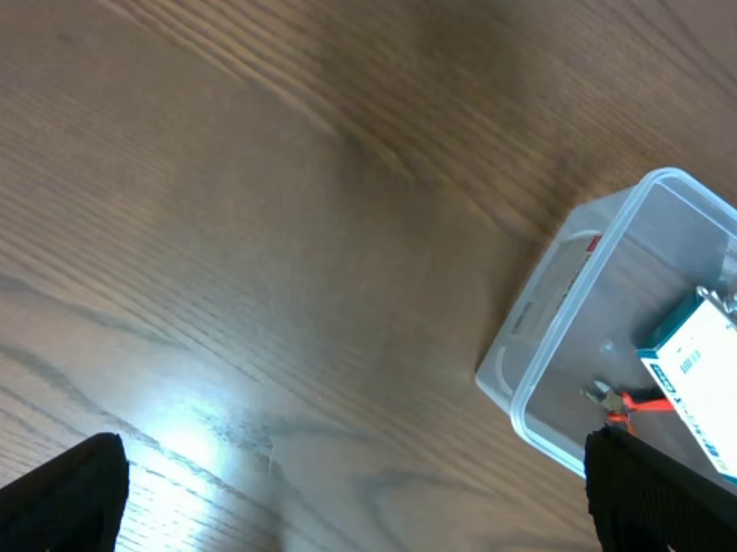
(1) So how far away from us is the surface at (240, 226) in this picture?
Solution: Roughly 13.6 inches from the viewpoint.
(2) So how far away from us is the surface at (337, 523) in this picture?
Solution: Roughly 14.1 inches from the viewpoint.
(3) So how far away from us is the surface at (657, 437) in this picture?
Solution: Roughly 15.7 inches from the viewpoint.
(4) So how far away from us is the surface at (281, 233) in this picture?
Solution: Roughly 13.8 inches from the viewpoint.
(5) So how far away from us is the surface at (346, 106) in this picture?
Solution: Roughly 14.0 inches from the viewpoint.
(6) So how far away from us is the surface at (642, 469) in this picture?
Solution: Roughly 3.0 inches from the viewpoint.
